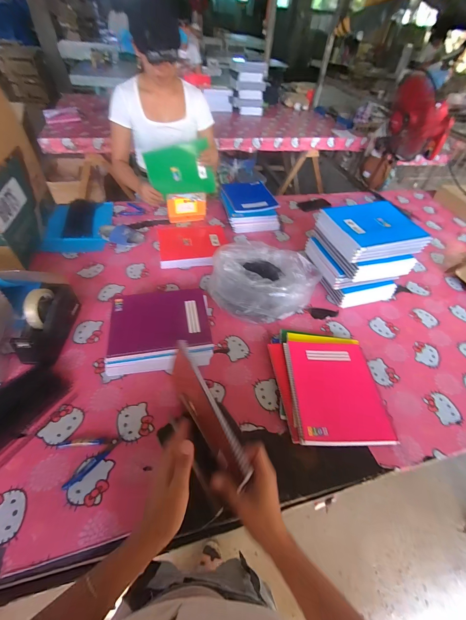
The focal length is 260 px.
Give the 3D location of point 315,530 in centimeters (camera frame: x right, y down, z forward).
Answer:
(37.8, 101.6, 121.4)

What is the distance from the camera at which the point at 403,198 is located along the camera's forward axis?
4.778 feet

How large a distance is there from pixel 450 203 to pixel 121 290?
1.796 m

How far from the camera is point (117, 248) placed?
100.8cm

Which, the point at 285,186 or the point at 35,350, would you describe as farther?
the point at 285,186

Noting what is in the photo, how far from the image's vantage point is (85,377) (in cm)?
66.3

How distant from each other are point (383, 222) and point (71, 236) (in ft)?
3.634

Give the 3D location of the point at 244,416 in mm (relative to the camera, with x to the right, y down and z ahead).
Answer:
(28, 253, 624)

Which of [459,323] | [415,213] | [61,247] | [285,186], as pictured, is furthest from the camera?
[285,186]

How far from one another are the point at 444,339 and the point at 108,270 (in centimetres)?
114.2

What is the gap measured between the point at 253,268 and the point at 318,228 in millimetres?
263

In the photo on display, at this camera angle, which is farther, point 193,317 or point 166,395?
point 193,317

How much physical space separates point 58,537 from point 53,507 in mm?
49

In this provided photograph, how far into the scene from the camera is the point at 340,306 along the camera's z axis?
87.8cm

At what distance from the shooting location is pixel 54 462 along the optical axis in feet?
1.765

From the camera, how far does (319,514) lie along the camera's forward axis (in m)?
1.246

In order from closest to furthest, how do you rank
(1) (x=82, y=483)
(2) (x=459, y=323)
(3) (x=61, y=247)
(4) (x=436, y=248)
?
(1) (x=82, y=483), (2) (x=459, y=323), (3) (x=61, y=247), (4) (x=436, y=248)

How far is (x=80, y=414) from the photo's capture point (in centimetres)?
60.4

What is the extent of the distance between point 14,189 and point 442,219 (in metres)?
1.841

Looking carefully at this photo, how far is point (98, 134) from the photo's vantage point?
1949mm

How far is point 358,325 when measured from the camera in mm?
835

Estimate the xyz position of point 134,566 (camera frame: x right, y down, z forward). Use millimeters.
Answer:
(-124, 323, 331)
